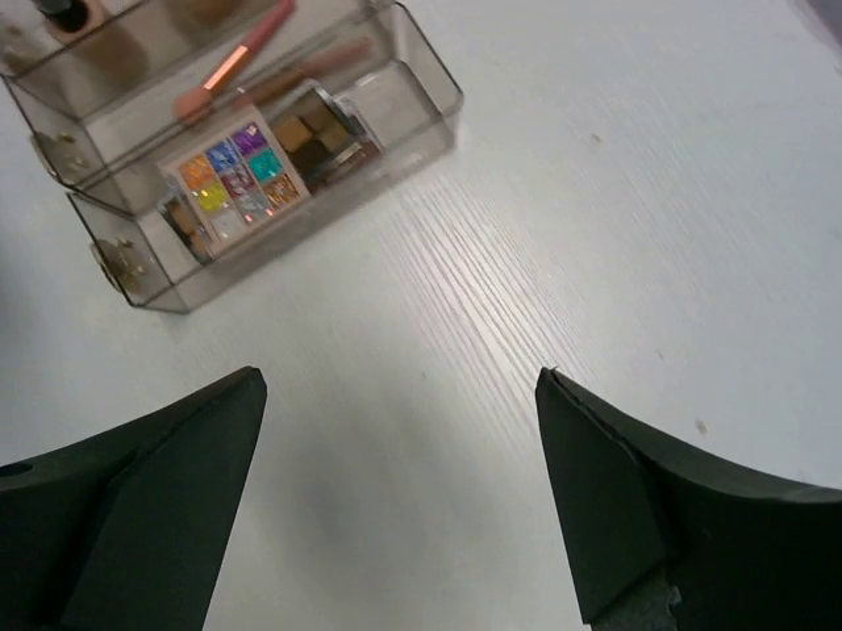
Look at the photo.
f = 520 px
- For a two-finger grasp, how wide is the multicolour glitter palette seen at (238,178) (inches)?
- 2.6 inches.
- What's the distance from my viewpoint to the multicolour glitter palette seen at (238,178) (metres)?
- 0.312 metres.
